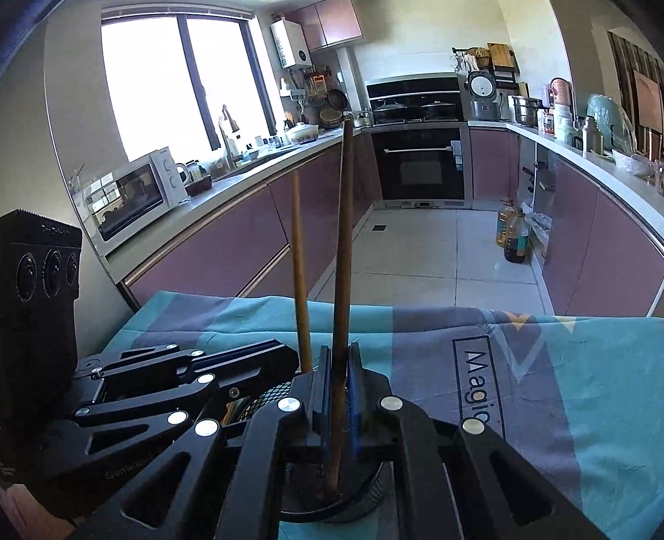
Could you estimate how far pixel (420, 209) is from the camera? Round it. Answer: About 2.3 meters
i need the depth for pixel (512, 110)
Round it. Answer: About 1.5 meters
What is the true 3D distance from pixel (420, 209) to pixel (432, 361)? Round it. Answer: About 2.3 meters
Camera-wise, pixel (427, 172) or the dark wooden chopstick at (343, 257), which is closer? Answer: The dark wooden chopstick at (343, 257)
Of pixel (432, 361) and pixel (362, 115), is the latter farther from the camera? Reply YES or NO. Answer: YES
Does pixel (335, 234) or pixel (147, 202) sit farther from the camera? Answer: Pixel (335, 234)
